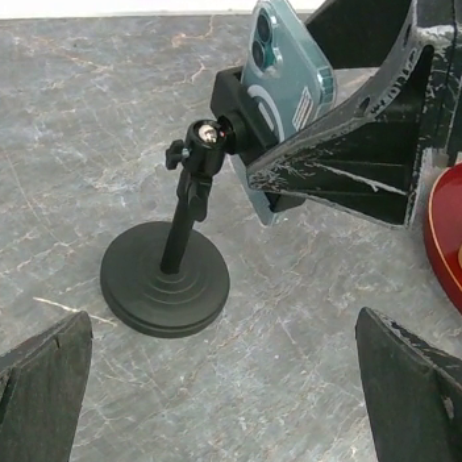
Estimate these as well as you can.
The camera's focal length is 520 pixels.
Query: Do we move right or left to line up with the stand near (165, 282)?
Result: left
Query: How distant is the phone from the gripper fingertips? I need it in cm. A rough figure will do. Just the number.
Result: 17
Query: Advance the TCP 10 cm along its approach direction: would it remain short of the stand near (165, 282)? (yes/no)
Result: Yes.
